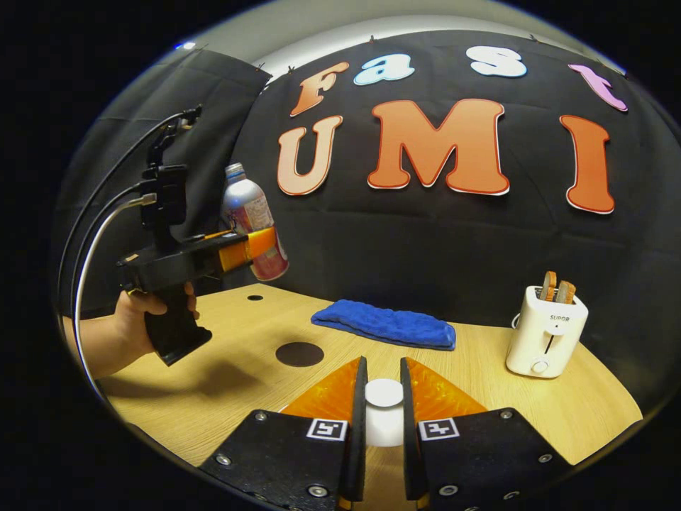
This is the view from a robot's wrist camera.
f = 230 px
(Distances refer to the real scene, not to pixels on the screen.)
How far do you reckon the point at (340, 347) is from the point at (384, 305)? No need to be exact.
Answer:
approx. 0.26 meters
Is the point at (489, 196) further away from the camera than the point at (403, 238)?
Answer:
no
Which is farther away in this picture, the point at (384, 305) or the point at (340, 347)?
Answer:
the point at (384, 305)
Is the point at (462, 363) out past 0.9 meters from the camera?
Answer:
no
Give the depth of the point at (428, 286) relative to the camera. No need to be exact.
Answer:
approx. 0.58 meters
